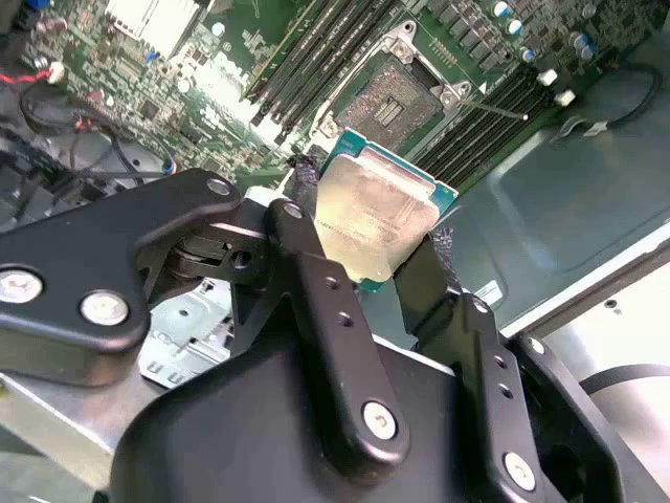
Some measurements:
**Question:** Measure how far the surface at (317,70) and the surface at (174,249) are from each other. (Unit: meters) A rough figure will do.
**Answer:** 0.22

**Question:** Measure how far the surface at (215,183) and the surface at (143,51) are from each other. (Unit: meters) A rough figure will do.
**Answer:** 0.23

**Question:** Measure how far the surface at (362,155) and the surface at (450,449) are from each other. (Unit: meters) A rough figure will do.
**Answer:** 0.09

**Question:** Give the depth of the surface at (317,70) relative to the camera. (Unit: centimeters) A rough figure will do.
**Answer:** 28

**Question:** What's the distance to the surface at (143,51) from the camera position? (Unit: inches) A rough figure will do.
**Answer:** 11

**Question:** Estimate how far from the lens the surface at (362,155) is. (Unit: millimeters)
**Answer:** 138

